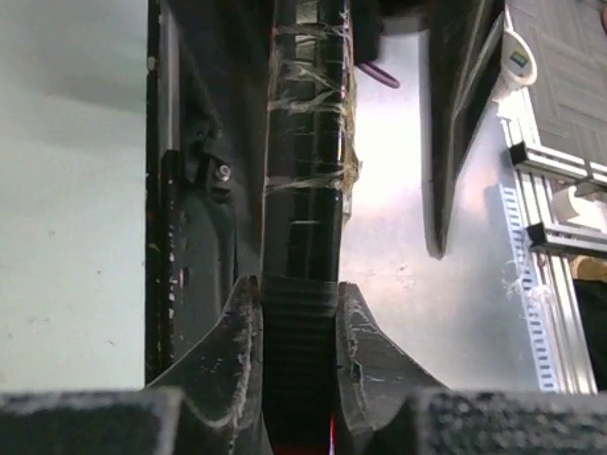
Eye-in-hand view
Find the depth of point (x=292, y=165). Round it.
Maybe 5 in.
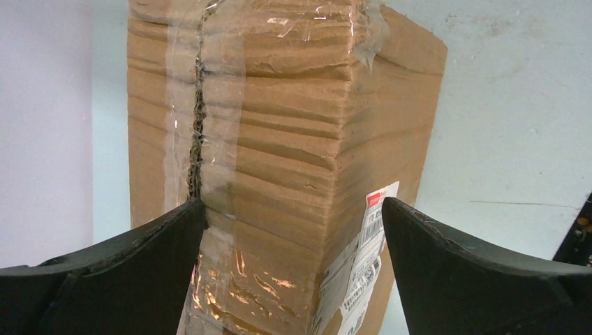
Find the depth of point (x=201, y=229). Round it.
Maybe 5 in.
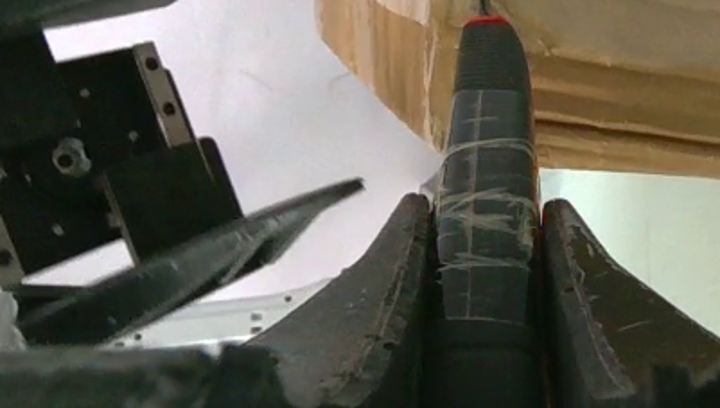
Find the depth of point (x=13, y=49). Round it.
Maybe 11 in.
